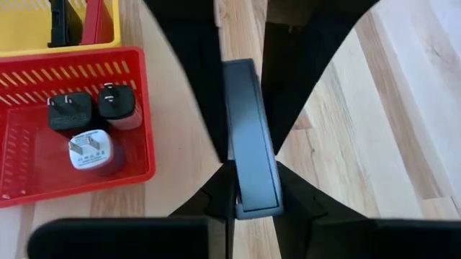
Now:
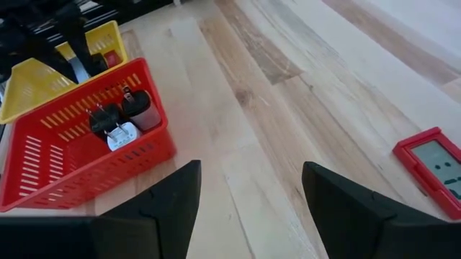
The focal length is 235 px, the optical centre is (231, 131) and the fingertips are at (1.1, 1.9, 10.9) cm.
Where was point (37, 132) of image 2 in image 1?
out of view
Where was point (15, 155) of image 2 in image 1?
out of view
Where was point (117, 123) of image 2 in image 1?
[87, 127]
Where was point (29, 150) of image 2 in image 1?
out of view
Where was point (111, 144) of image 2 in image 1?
[74, 155]
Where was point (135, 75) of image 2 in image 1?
[124, 63]
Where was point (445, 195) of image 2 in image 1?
out of view
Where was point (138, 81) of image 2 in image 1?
[126, 70]
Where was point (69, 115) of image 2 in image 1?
[20, 81]
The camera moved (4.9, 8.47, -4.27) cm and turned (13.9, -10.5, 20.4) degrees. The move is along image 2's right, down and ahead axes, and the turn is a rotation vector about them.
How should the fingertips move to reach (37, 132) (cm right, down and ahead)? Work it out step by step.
Match in image 1: out of view, so can't triangulate
Depth by eye ≈ 25.6 cm
Right of the camera ≈ -21.4 cm
Down from the camera ≈ 0.2 cm
From the fingertips = (right, down, depth) − fingertips = (-21.4, 0.2, 25.6) − (1.1, 1.9, 10.9) = (-22.5, -1.7, 14.7) cm
Is that point where the fingertips would close? no
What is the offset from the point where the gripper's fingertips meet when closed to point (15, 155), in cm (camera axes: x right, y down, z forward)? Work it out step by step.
Match in image 1: out of view, so can't triangulate
Depth by eye ≈ 22.3 cm
Right of the camera ≈ -20.8 cm
Down from the camera ≈ 2.3 cm
From the fingertips = (right, down, depth) − fingertips = (-20.8, 2.3, 22.3) − (1.1, 1.9, 10.9) = (-21.9, 0.4, 11.4) cm
Is that point where the fingertips would close? no
